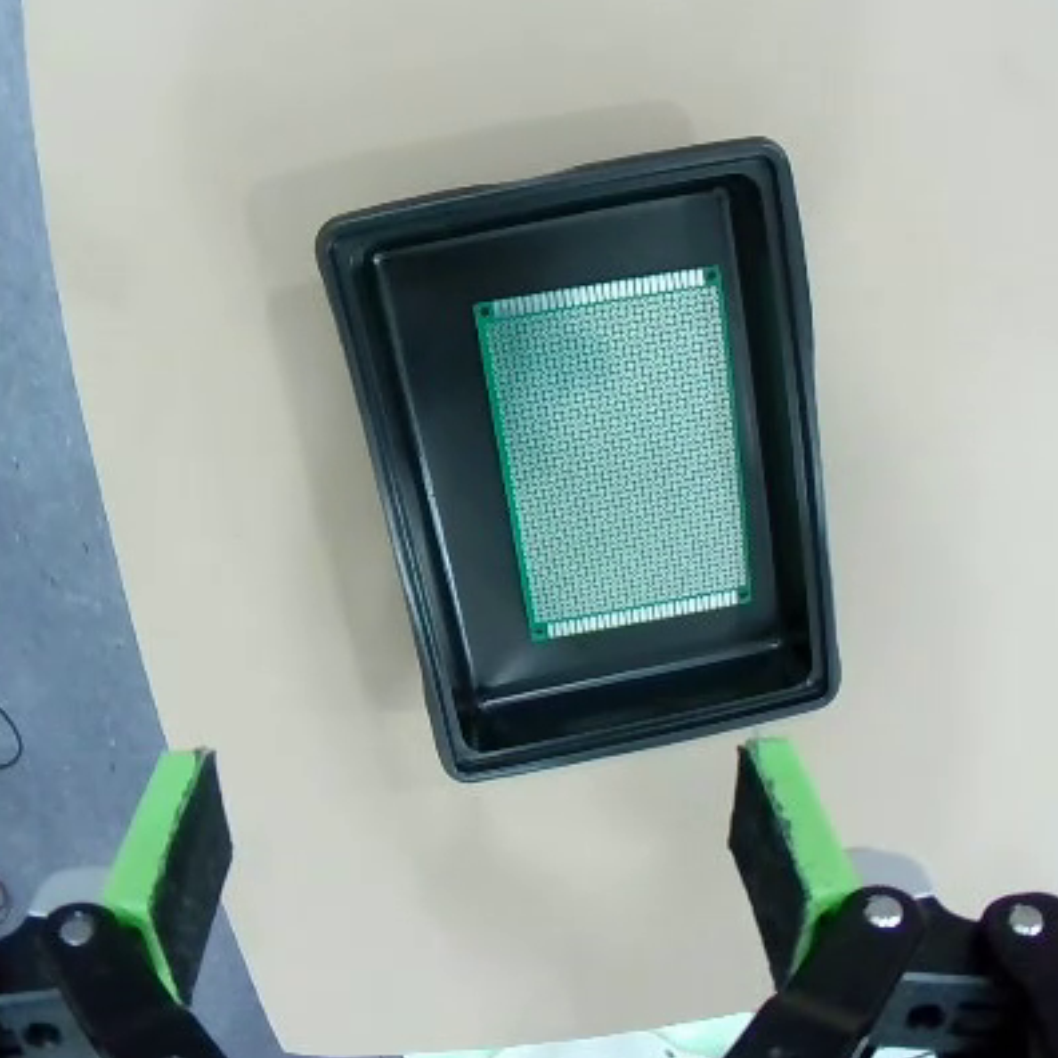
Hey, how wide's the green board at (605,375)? Roughly 7.8 centimeters
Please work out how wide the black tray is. Roughly 13.3 centimeters
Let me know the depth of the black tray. Roughly 33.5 centimeters
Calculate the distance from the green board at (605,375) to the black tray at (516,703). Roughly 12.0 centimeters
